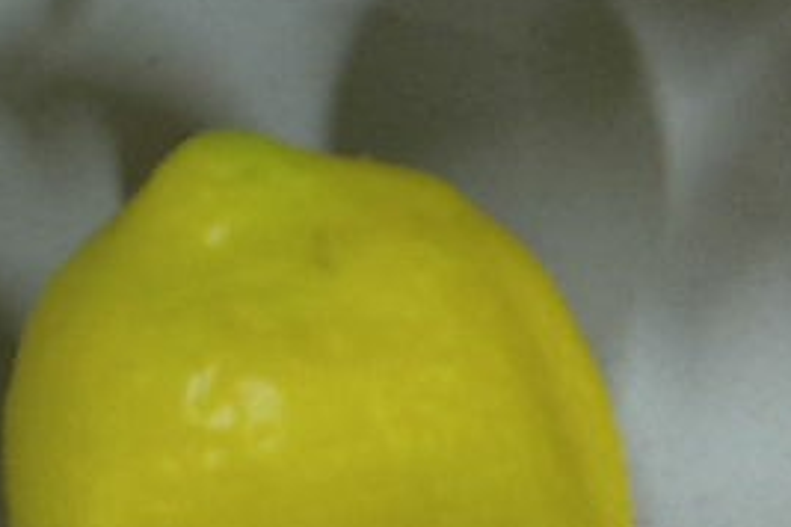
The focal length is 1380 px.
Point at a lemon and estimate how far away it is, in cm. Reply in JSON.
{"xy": [318, 489], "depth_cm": 12.1}
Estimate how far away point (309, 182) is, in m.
0.13
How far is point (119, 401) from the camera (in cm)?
12.6
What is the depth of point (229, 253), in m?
0.13
